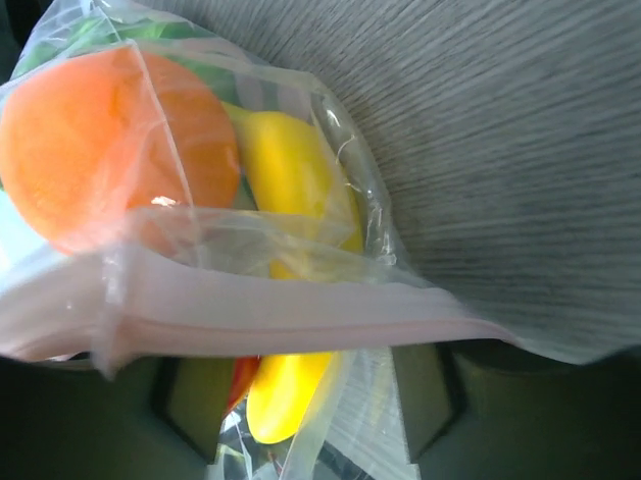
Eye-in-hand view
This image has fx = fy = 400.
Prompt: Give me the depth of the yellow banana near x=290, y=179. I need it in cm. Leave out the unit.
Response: 13.3

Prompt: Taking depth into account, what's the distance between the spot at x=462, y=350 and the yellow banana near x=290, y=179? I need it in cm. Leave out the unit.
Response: 7.8

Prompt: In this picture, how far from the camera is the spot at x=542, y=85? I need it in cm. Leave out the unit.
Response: 8.6

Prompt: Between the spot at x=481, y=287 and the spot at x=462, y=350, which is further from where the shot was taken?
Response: spot at x=481, y=287

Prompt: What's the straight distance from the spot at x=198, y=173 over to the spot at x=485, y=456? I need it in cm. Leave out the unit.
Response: 10.9

